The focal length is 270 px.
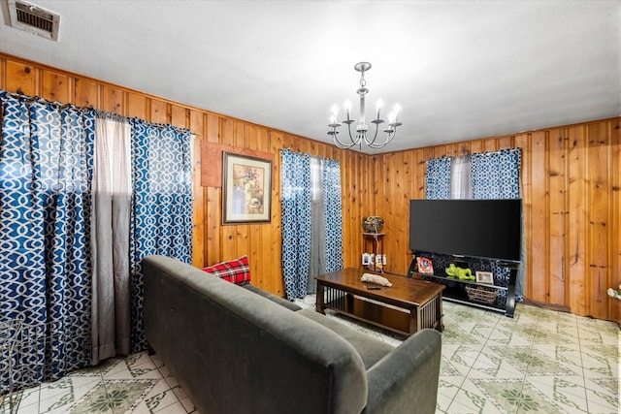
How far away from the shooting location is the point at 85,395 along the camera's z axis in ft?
5.98

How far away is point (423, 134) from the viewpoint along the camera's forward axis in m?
3.72

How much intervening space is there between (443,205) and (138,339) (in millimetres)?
4011

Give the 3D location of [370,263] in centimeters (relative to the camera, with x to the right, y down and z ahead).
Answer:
(99, 93, 440)

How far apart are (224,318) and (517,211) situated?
369 centimetres

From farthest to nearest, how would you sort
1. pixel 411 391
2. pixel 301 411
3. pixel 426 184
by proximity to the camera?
pixel 426 184 > pixel 411 391 > pixel 301 411

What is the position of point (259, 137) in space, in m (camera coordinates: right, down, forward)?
(-0.66, -0.90, 3.43)

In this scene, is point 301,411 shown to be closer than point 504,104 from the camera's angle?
Yes

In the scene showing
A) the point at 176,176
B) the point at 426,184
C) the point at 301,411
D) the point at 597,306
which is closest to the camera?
the point at 301,411

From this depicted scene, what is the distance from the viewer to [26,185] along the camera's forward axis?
1.89 meters

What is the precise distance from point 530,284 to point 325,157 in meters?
3.36

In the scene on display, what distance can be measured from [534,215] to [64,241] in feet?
16.7

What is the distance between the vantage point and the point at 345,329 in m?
1.90

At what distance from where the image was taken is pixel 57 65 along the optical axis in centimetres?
201

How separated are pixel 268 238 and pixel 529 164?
12.0ft

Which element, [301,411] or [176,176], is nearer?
[301,411]

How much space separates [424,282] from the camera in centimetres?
297

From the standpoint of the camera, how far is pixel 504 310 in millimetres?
3230

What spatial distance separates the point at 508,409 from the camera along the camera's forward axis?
1711 mm

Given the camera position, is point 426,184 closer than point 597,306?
No

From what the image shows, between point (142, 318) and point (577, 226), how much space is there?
16.2 feet

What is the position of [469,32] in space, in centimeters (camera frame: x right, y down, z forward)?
(95, -105, 159)

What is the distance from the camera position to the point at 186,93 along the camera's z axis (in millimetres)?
2494
